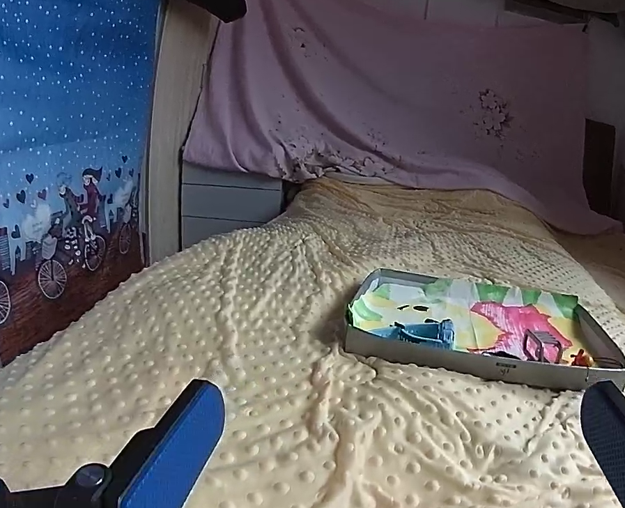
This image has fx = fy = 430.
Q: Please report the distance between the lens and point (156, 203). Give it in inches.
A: 60.1 inches
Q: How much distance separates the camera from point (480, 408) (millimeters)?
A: 374 millimeters
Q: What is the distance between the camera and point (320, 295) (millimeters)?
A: 619 millimeters
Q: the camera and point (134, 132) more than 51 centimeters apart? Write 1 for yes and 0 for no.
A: 1
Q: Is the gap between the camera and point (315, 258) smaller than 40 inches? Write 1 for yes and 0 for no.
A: 1
